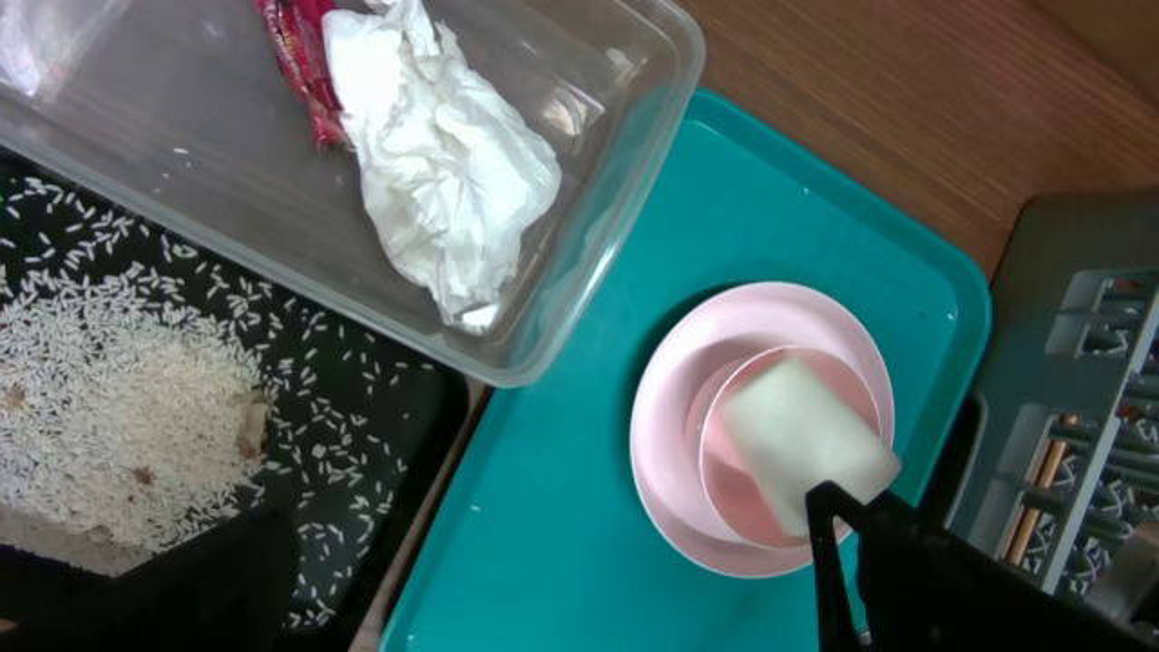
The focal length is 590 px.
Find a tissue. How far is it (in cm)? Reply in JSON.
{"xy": [460, 169], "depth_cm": 30.1}
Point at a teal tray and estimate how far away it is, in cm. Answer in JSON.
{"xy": [549, 573], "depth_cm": 35.9}
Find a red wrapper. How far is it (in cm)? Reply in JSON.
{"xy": [308, 78], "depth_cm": 27.7}
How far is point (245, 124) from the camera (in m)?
0.31
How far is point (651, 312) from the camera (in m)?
0.37
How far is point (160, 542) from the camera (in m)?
0.31
